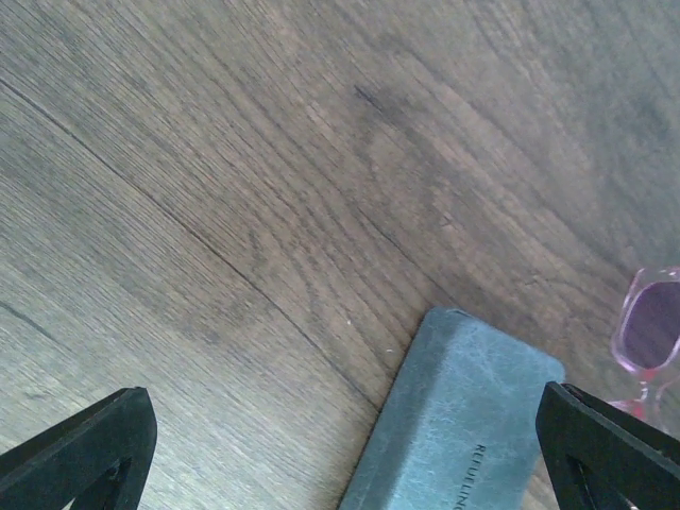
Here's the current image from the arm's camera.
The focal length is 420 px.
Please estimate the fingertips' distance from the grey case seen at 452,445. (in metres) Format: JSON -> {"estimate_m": 0.098}
